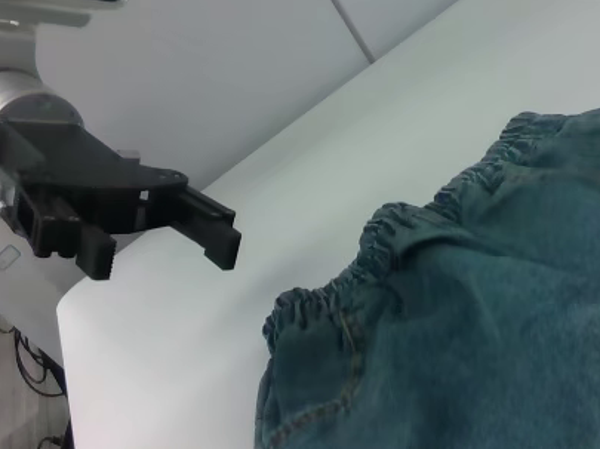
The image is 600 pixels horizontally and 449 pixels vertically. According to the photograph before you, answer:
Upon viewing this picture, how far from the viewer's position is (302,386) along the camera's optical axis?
1.651 feet

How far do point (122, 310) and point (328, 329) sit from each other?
0.952ft

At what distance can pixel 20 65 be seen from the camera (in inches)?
21.85

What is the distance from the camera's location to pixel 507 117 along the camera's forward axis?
636 millimetres

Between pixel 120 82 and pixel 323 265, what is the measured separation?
336 millimetres

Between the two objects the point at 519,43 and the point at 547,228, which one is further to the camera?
the point at 519,43

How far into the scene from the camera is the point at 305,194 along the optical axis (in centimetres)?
73.8

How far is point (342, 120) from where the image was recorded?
2.722 ft

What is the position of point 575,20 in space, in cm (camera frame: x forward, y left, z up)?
(70.4, -22.0, 16.4)

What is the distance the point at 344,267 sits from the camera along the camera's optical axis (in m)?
0.598

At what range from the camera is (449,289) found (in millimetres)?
486

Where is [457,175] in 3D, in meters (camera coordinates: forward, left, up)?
(0.568, -0.101, 0.031)

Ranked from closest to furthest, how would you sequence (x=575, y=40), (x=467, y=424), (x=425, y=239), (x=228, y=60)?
1. (x=467, y=424)
2. (x=425, y=239)
3. (x=575, y=40)
4. (x=228, y=60)

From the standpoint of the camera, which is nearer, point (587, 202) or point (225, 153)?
point (587, 202)

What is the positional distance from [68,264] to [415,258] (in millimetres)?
492

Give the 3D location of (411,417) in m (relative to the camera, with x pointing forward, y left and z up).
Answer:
(0.430, -0.053, -0.092)

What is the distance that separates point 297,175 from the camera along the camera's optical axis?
2.569 feet

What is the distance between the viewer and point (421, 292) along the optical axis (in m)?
0.503

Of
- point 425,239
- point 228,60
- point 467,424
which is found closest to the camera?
point 467,424

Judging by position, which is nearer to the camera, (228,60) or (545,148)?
(545,148)

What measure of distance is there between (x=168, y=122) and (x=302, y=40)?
0.155 metres

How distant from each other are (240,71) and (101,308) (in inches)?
10.36

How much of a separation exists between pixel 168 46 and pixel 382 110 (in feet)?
0.708
